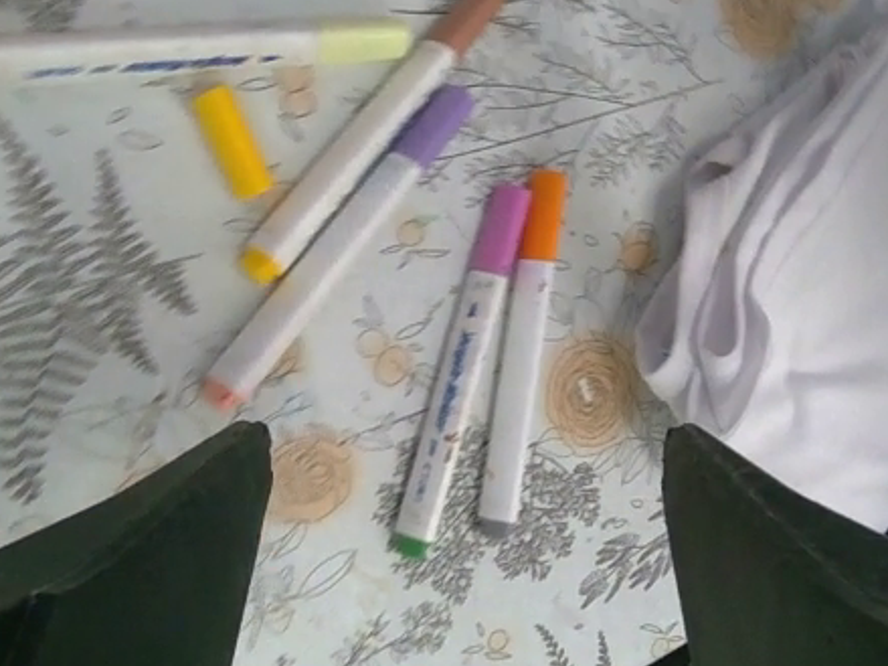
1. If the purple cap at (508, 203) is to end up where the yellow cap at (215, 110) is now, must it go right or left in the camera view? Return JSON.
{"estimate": "left"}
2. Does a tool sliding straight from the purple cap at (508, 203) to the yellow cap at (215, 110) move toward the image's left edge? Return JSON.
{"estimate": "yes"}
